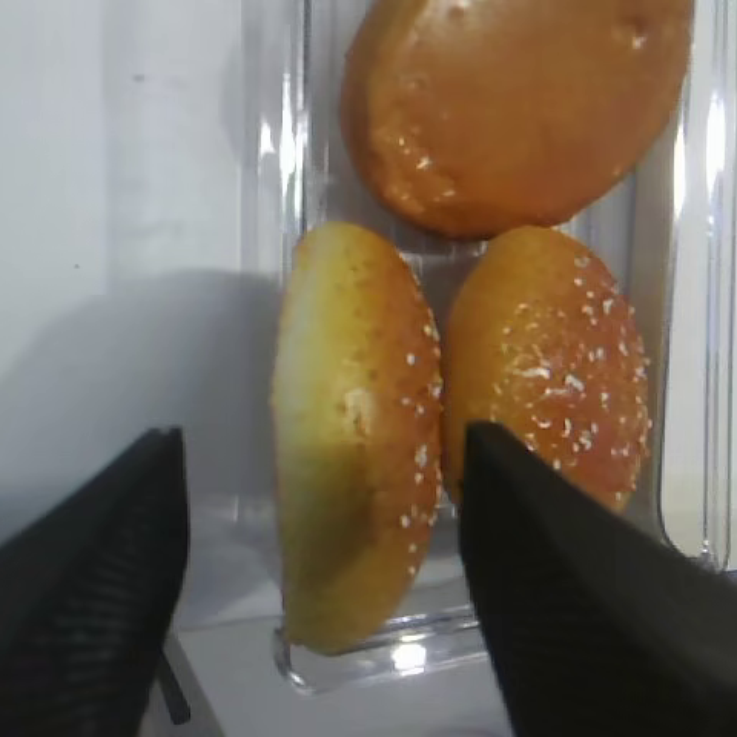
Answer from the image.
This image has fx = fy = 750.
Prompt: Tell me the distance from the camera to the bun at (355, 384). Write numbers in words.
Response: thirteen centimetres

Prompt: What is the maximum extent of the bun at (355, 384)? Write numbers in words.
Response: eight centimetres

